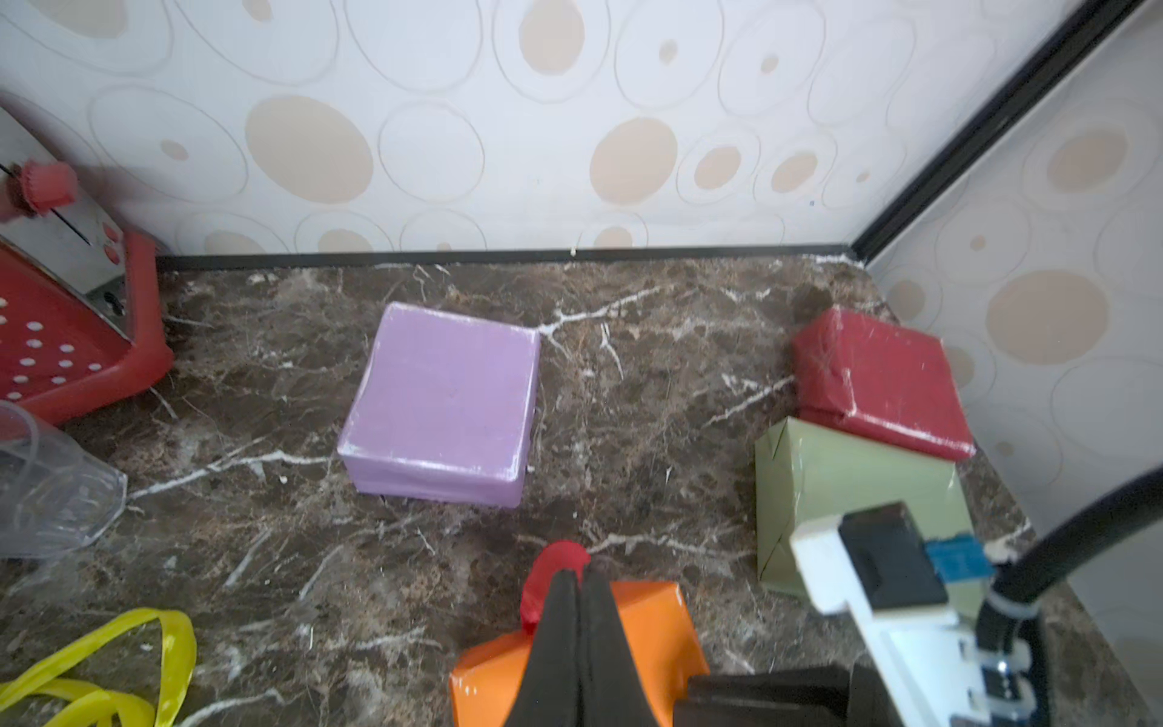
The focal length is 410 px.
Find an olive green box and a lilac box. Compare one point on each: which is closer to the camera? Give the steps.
Olive green box: at (825, 473), depth ≈ 36.1 cm
Lilac box: at (434, 440), depth ≈ 30.2 cm
Comparison: 30.2 < 36.1
Closer: lilac box
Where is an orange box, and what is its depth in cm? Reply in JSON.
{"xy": [652, 609], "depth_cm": 24.1}
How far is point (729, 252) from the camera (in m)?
0.588
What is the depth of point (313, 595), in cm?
30.8
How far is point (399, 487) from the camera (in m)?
0.328
